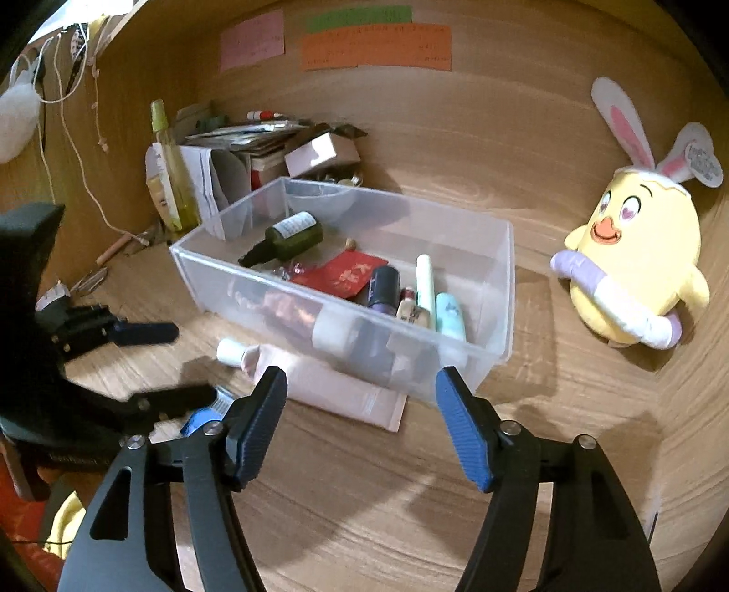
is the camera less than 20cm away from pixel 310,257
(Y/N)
N.
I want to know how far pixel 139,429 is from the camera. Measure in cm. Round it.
Approximately 9cm.
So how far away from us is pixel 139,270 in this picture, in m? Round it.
Maybe 0.31m.
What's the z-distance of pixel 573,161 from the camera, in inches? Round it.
Roughly 9in from the viewpoint.
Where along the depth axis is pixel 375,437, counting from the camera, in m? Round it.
Estimated at 0.17m.
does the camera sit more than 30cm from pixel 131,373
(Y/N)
N.
